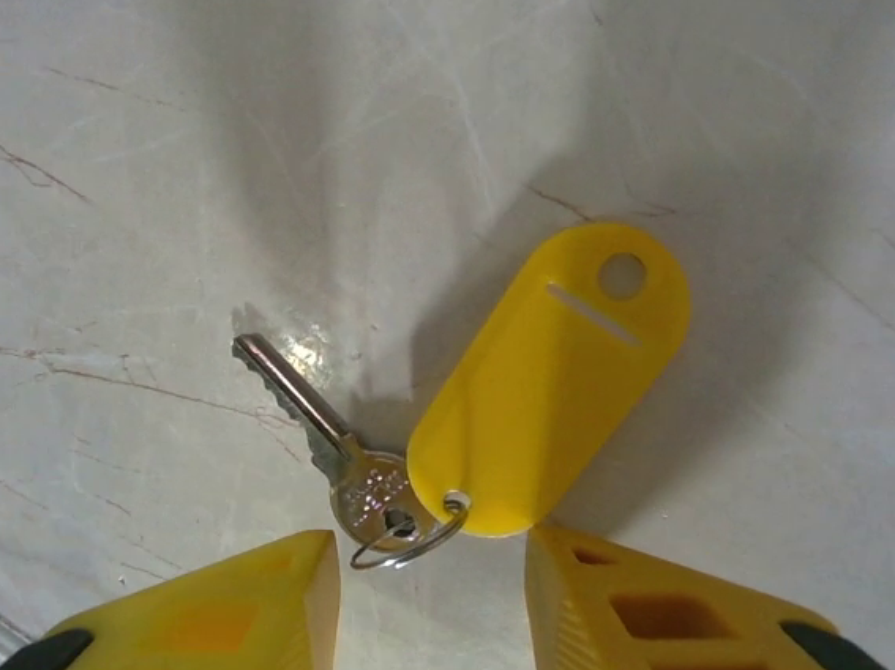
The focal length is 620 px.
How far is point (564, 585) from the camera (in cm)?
7.1
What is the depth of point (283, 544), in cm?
8.5
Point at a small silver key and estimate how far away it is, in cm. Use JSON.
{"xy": [376, 508], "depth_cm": 9.6}
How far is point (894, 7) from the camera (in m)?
0.065
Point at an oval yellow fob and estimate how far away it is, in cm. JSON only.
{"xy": [587, 323], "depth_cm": 7.6}
